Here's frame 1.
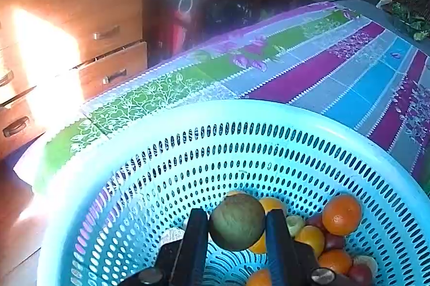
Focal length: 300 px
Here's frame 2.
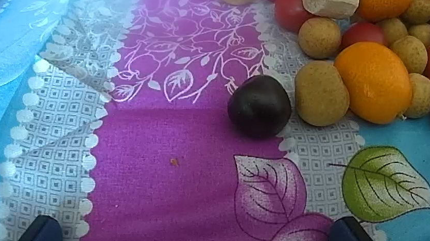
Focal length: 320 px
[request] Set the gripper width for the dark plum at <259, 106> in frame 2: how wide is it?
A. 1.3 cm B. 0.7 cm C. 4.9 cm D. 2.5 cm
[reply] D. 2.5 cm
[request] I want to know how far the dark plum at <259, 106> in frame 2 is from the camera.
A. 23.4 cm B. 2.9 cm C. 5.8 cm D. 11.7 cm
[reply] D. 11.7 cm
